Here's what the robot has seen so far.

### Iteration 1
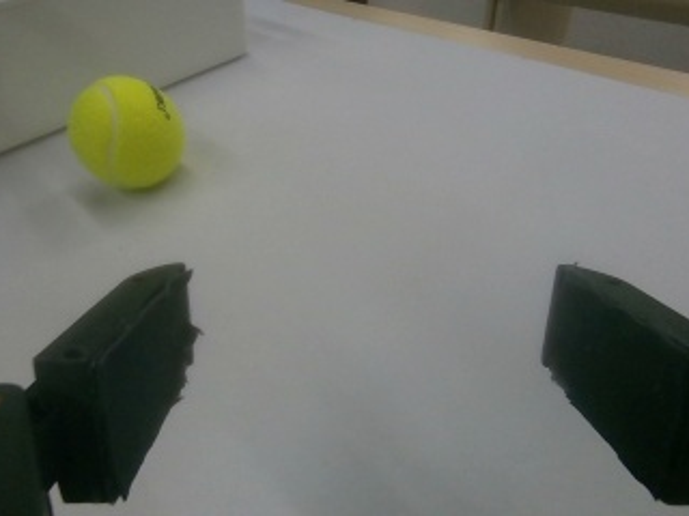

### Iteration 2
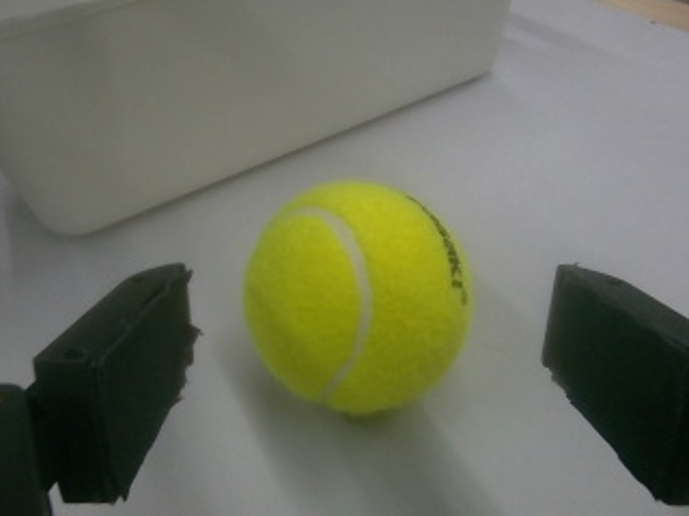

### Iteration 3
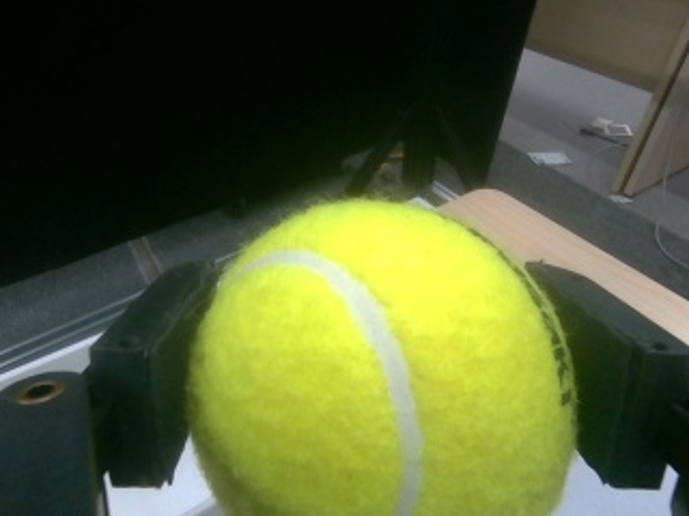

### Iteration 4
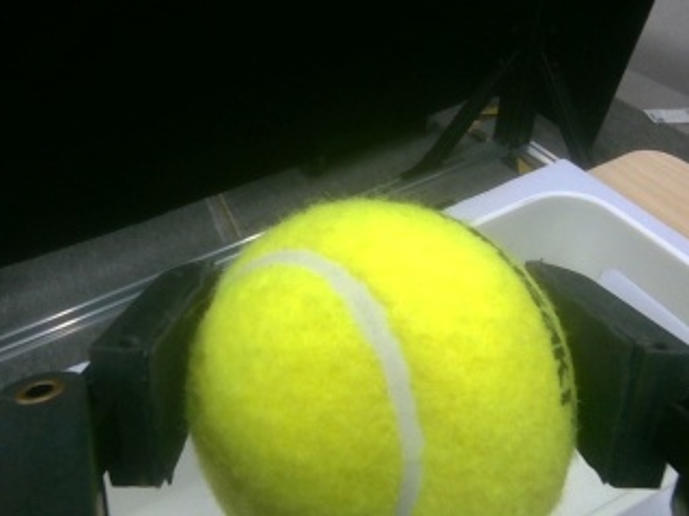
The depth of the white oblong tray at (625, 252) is 0.176 metres.
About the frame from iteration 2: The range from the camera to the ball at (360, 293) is 0.109 metres.
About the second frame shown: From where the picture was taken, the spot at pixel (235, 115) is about 0.206 metres away.
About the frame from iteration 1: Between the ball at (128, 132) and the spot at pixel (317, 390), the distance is 0.179 metres.
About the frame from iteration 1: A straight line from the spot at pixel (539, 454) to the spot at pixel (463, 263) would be 0.098 metres long.
